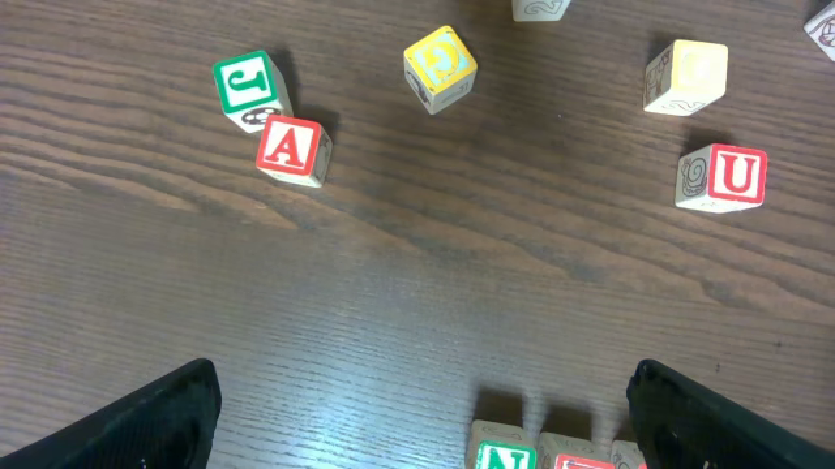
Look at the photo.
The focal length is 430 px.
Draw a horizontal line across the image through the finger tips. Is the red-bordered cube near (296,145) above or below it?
Above
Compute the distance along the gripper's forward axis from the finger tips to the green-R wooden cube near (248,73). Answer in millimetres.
171 mm
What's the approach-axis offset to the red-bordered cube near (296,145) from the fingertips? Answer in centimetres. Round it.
15 cm
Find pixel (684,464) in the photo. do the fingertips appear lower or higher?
Higher
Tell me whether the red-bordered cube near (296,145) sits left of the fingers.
Yes
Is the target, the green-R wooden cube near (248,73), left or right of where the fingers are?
Left
